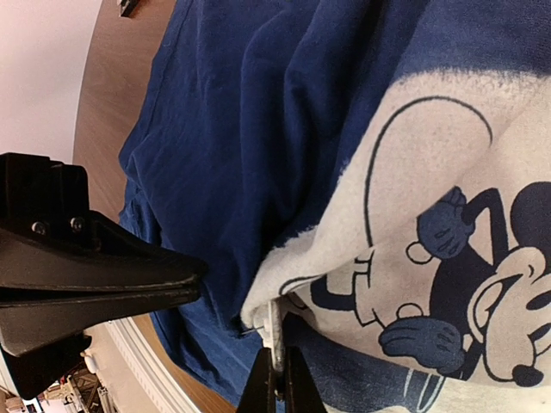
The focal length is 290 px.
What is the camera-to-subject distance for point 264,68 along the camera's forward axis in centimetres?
13.1

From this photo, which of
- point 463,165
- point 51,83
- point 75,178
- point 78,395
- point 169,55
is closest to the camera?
point 463,165

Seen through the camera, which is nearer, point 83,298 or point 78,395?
point 83,298

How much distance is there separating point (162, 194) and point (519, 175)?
0.20 metres

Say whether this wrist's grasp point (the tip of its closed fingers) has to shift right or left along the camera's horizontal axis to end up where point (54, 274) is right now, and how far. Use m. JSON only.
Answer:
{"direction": "left", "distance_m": 0.069}

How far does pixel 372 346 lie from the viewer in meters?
0.10

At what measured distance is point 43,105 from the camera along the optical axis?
1.324 ft

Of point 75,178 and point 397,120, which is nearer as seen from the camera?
point 397,120

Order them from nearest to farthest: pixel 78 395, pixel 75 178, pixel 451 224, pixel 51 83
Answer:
1. pixel 451 224
2. pixel 75 178
3. pixel 51 83
4. pixel 78 395

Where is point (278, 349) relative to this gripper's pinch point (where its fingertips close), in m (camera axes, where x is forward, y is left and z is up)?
(-0.008, 0.002, 0.009)

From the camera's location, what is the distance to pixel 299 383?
0.222 feet

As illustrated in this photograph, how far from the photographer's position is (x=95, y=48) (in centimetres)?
37.2

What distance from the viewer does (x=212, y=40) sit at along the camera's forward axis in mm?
174

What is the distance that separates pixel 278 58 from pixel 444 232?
0.354 ft

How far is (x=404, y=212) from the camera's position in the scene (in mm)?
67

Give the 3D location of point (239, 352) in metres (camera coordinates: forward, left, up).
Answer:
(0.188, 0.028, -0.105)

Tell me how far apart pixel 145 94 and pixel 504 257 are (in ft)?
0.96

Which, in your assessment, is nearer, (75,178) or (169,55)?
(75,178)

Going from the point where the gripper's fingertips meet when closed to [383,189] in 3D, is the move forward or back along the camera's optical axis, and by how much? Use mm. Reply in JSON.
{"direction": "back", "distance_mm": 26}

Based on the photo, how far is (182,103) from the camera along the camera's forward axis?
199 mm

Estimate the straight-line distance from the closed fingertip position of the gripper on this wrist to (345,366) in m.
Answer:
0.03

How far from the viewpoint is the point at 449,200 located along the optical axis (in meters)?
0.08

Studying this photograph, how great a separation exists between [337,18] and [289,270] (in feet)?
0.31

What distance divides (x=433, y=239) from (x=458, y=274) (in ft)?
0.05

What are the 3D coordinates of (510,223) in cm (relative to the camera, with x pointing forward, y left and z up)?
(7.4, -7.4, -0.6)

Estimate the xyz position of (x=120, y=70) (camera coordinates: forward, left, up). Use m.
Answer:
(0.291, 0.193, 0.162)
